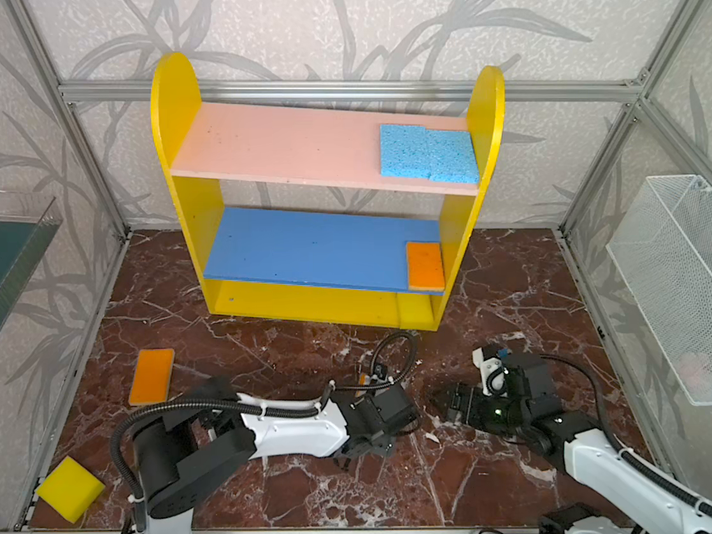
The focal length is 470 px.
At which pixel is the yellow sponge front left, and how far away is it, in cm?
(70, 488), 80.8 cm
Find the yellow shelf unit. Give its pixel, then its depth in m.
(361, 216), 1.236 m
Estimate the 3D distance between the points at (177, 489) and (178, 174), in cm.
49.2
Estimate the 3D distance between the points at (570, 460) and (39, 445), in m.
0.942
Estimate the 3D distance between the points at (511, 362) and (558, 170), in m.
0.658
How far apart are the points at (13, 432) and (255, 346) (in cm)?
46.8
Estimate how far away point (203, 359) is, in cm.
99.7
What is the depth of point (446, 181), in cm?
73.3
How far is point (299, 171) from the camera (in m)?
0.748
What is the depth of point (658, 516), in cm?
48.3
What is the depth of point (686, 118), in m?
0.887
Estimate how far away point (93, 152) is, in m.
1.075
